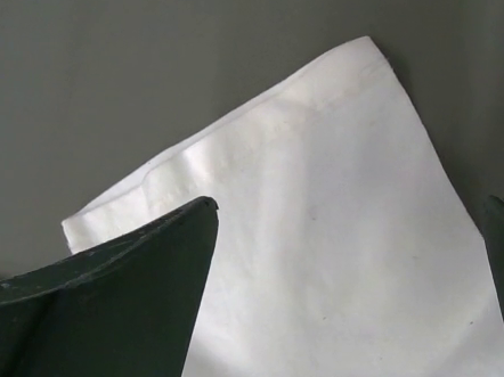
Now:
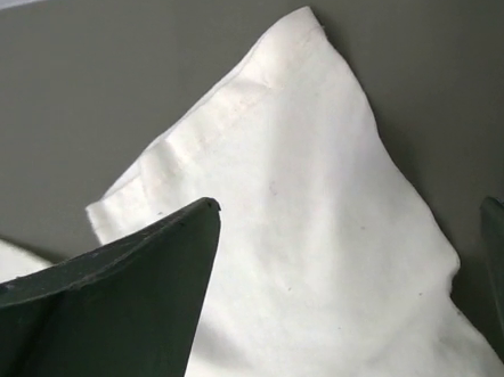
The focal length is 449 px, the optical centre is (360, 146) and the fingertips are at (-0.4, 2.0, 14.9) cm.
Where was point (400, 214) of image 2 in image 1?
[456, 246]
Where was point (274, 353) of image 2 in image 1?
out of view
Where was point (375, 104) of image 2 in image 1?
[434, 138]
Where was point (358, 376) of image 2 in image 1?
out of view
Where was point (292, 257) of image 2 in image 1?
[330, 285]
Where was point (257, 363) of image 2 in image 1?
out of view
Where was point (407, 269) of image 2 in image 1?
[459, 298]
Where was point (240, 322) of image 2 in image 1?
[260, 352]
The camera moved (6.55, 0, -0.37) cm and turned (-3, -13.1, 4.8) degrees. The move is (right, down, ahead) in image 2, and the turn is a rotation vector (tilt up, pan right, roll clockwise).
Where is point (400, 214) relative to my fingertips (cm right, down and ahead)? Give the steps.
Match in image 1: (456, 246)
Lens distortion: small
With the camera's turn undone = (456, 246) rotated by (3, 13.1, -4.8) degrees = (577, 215)
Disparity in x = 577 − 400 = 177 px
Pixels from centre = 577 − 360 = 217 px
Depth = (focal length × move right − pixels from centre × move ahead) ÷ disparity = (449 × 6.55 − 217 × (-0.37)) ÷ 177 = (2940.95 − (-80.29)) ÷ 177 = 3021.24 ÷ 177 = 17.1 cm
Right of the camera = (x − centre x) × depth ÷ focal length = (400 − 360) × 17.1 ÷ 449 = 1.5 cm
Down from the camera = (y − centre y) × depth ÷ focal length = (214 − 146) × 17.1 ÷ 449 = 2.6 cm
From the fingertips = (right, down, depth) − fingertips = (1.5, 2.6, 17.1) − (-0.4, 2.0, 14.9) = (1.9, 0.6, 2.2) cm
Between the fingers? no
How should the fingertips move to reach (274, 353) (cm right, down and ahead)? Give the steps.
Match in image 1: out of view, so can't triangulate
Depth by eye ≈ 19.9 cm
Right of the camera ≈ -3.9 cm
Down from the camera ≈ 9.3 cm
From the fingertips = (right, down, depth) − fingertips = (-3.9, 9.3, 19.9) − (-0.4, 2.0, 14.9) = (-3.5, 7.3, 5.0) cm
Between the fingers? no
